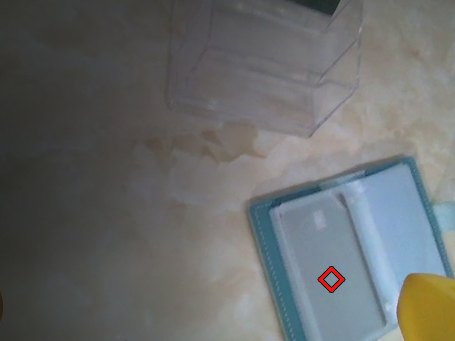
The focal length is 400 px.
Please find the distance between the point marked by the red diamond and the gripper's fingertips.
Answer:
I estimate 6.7 in.
